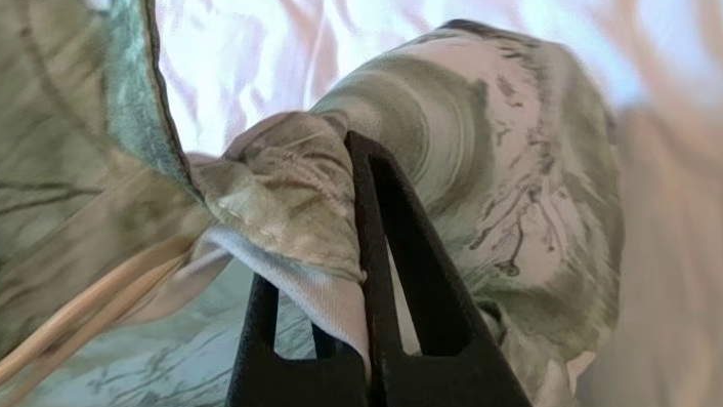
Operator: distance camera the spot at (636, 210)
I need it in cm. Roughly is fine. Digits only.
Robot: 35
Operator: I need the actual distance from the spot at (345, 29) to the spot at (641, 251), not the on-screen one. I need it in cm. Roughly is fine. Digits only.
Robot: 23
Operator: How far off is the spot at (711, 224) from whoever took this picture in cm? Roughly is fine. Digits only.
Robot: 33
